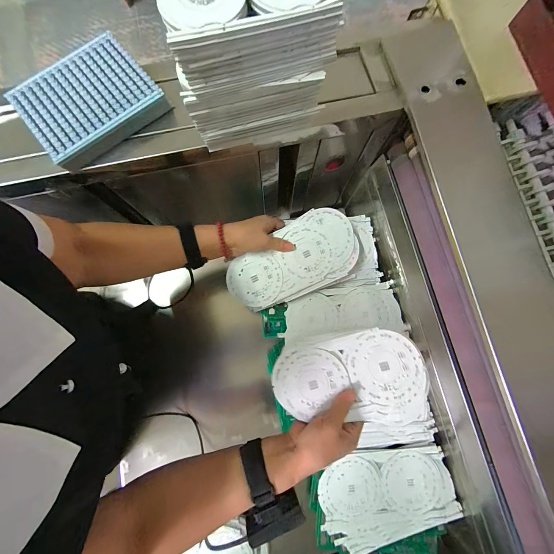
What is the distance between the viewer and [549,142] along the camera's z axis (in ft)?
1.338

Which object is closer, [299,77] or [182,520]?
[299,77]

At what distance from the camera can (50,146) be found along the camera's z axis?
0.305 m

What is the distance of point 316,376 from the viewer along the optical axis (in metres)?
0.363

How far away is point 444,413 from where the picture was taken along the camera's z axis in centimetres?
45.9

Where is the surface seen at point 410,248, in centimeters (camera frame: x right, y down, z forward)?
(27.9, -5.9, 54.2)

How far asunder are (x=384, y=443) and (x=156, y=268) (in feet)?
1.564

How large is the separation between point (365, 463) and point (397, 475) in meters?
0.056

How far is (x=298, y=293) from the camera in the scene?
458 millimetres

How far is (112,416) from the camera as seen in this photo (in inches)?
18.03

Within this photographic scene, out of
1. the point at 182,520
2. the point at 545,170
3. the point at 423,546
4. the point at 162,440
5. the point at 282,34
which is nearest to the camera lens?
the point at 282,34

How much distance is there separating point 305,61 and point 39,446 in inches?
14.82

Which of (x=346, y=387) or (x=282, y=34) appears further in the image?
(x=346, y=387)

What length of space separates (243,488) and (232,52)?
0.436 meters

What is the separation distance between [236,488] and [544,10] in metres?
0.716

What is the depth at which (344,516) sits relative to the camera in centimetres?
42.4

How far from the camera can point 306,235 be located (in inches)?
17.57

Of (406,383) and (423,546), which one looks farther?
(423,546)

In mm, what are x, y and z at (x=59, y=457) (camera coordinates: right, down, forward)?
(-164, 136, 195)

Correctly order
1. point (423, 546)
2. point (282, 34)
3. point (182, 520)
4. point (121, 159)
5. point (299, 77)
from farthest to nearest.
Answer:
1. point (423, 546)
2. point (121, 159)
3. point (182, 520)
4. point (299, 77)
5. point (282, 34)

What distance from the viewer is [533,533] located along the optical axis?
1.080 ft

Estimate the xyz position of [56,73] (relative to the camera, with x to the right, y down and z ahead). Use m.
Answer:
(-0.276, -0.254, 0.323)

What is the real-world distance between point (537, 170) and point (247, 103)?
45.3 centimetres
